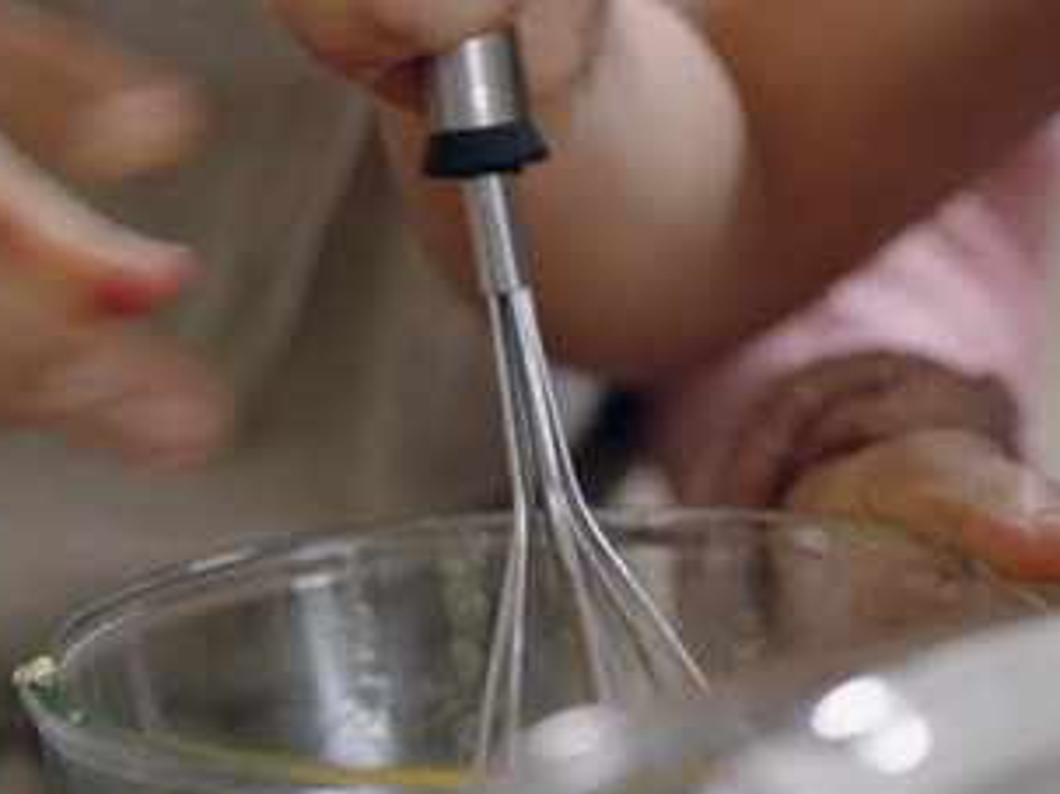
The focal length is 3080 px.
> Distance between the stainless steel whisk handle at (484, 148) and the metal whisk at (536, 424) please
I need it in cm.
approximately 6.8 centimeters
